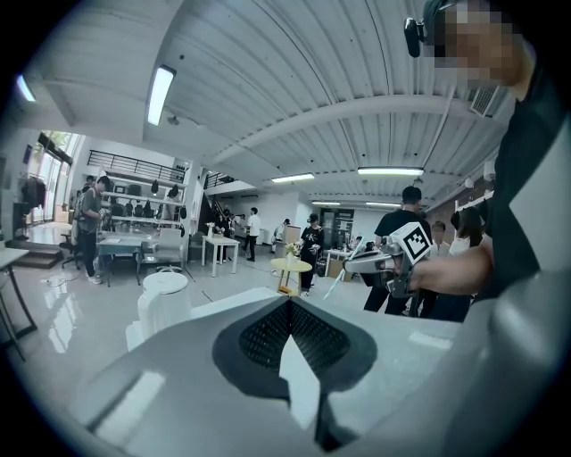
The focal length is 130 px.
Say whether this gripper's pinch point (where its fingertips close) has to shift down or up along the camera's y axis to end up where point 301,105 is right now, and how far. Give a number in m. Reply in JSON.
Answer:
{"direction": "up", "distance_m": 1.729}

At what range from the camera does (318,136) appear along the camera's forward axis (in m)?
2.034

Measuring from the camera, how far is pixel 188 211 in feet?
9.490

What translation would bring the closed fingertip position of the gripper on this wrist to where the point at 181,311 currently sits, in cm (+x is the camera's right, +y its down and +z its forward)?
(-29.4, 17.0, 16.6)

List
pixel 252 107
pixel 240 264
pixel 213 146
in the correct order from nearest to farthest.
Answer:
pixel 252 107
pixel 213 146
pixel 240 264

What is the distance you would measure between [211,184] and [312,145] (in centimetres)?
611.4

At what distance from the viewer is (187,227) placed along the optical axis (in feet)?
9.562

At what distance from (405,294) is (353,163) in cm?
317.6

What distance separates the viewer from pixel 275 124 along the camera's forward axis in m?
1.833

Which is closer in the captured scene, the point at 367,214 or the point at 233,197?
the point at 367,214

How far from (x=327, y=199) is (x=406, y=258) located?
199.66 inches

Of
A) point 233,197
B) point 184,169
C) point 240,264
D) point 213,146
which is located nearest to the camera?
point 213,146

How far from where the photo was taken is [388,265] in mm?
246

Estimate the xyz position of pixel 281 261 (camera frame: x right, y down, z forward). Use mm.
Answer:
(-83, 456, 1913)

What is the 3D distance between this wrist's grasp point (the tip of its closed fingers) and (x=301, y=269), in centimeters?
166.2

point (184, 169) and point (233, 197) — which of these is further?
point (184, 169)

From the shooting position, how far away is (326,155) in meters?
2.601

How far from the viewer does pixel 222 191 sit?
5565 millimetres

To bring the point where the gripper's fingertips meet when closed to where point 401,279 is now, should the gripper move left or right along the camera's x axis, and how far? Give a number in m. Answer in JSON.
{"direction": "right", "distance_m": 0.241}

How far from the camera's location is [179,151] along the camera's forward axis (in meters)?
2.551

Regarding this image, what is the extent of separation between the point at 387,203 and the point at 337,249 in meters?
2.361

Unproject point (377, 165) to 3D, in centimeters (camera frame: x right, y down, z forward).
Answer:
(200.4, -142.0, 249.4)

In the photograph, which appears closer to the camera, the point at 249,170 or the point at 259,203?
the point at 249,170

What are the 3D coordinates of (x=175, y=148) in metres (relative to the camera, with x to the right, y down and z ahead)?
(-2.759, -2.001, 2.457)

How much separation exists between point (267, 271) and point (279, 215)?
7.754ft

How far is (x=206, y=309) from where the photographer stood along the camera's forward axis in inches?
20.92

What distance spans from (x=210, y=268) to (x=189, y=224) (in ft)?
3.991
